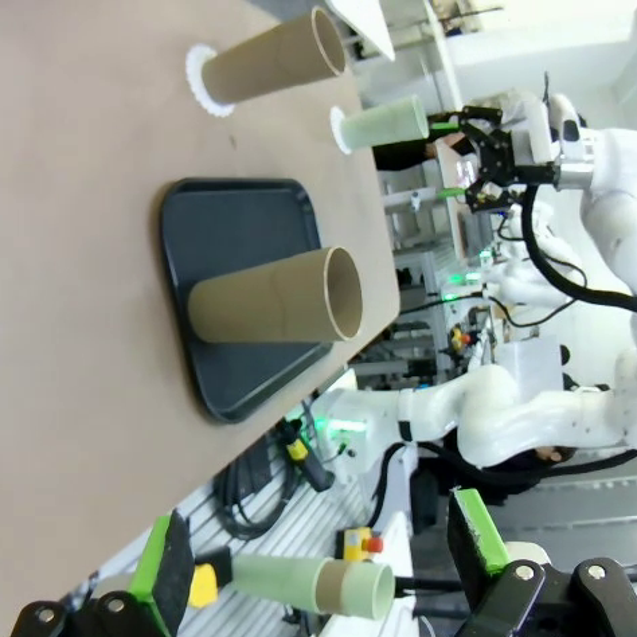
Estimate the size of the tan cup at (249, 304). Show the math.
Real span: about 17.0 cm
Opposite edges: (188, 312), (360, 290)
Apparent span = sqrt((360 - 188)^2 + (312 - 290)^2) = 173 px
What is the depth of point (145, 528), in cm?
40.0
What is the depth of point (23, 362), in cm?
31.8
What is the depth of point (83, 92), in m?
0.375
